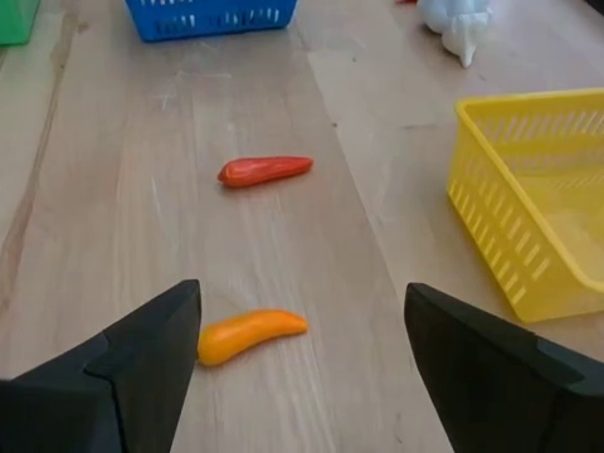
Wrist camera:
<question>Point column 195, row 379 is less than 7 centimeters from camera, true?</question>
<answer>No</answer>
<question>distance from camera to point column 359, row 186?</question>
<answer>24.8 centimeters</answer>
<question>Determine the additional camera distance of point column 6, row 105 over point column 342, row 384.</question>
<answer>8.6 centimeters</answer>
<question>What depth does the camera see point column 57, row 232 at?</question>
<answer>20.7 centimeters</answer>
<question>Measure point column 6, row 105 to point column 342, row 384, straight line.</question>
<answer>28.0 centimeters</answer>
<question>Depth ordering question: point column 300, row 229 in front of point column 287, row 342 relative to the camera?</question>
<answer>No</answer>
